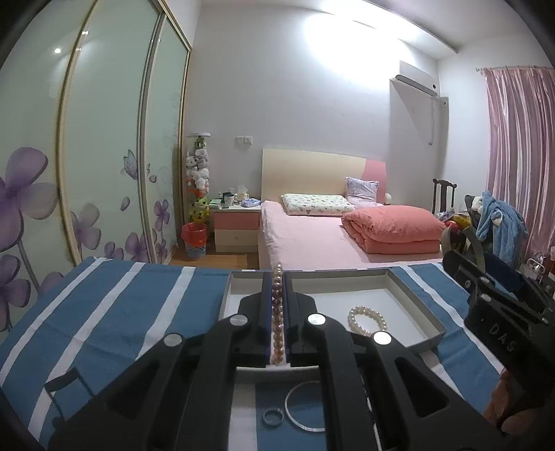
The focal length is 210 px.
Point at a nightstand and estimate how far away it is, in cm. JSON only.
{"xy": [236, 224], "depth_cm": 198.3}
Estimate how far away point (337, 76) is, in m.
1.92
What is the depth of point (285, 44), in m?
1.75
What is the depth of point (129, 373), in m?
0.04
